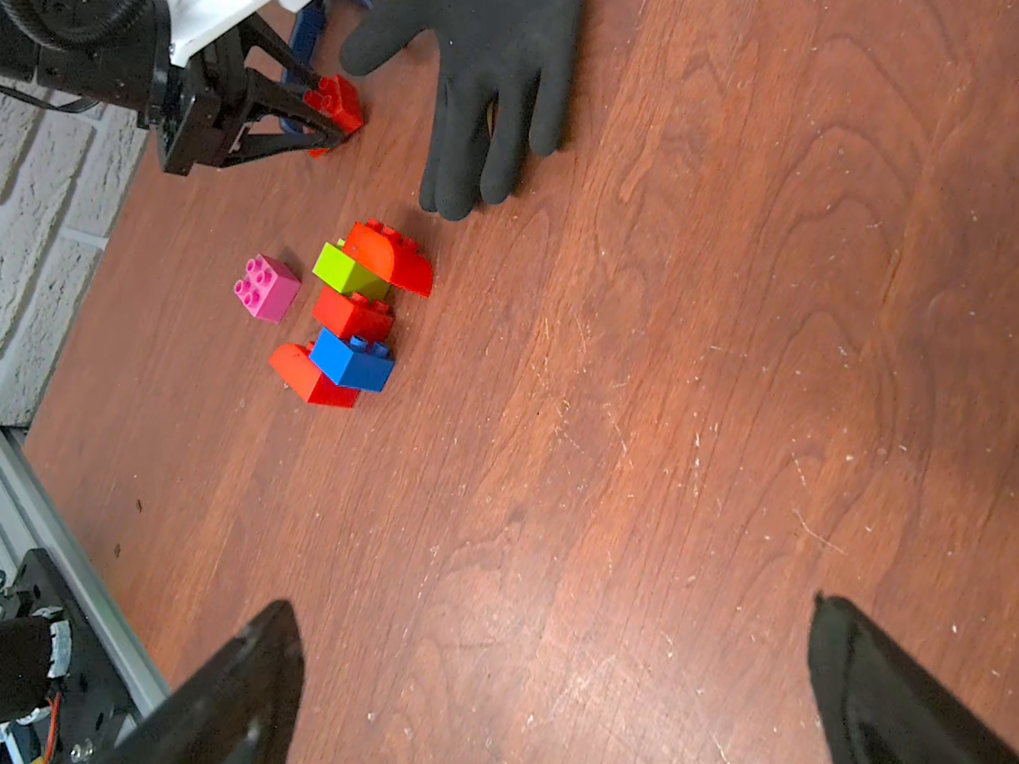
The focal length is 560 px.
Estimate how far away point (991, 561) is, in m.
0.179
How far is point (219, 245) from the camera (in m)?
0.450
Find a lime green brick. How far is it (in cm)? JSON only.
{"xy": [340, 271], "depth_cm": 32.1}
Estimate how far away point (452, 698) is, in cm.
26.1
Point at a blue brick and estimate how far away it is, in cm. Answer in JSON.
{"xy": [357, 361], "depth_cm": 30.5}
